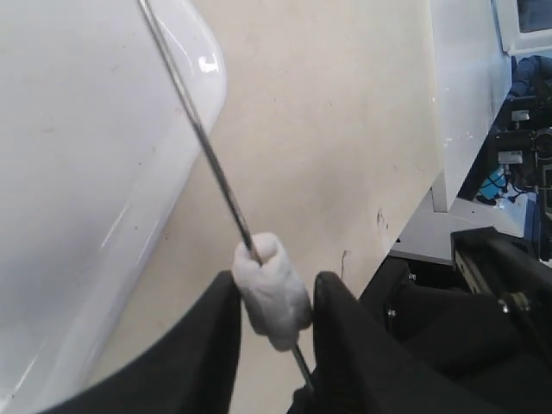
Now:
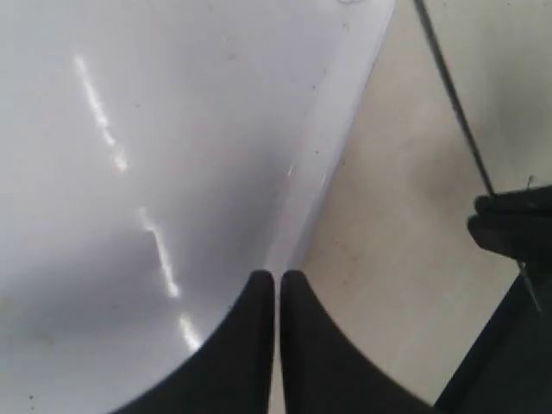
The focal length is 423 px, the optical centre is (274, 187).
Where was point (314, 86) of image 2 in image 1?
[140, 163]
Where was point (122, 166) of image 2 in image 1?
out of view
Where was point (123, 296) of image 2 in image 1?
out of view
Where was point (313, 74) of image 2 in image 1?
[141, 151]
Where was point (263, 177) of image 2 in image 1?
[71, 250]
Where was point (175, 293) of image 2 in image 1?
out of view
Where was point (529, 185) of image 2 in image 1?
[342, 260]
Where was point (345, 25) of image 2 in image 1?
[178, 110]
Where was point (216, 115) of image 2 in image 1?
[22, 185]
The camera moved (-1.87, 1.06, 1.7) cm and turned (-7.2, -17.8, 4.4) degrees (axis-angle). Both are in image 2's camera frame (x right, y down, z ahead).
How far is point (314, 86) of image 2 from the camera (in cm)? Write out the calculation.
Match in image 1: (140, 163)
Lens distortion: small
With the camera's turn undone = (140, 163) rotated by (7.2, 17.8, -4.4) degrees = (271, 116)
Parallax in x = 271 - 314 = -43 px
Pixels from centre = 271 - 274 = -3 px
Depth = (focal length * move right - pixels from centre * move ahead) / parallax = (423 * (-1.87) - (-3) * 1.7) / (-43) = (-791.01 - (-5.1)) / (-43) = -785.91 / (-43) = 18.3 cm
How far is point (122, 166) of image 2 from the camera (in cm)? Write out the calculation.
Match in image 1: out of view, so can't triangulate
Depth by eye ~ 13.7 cm
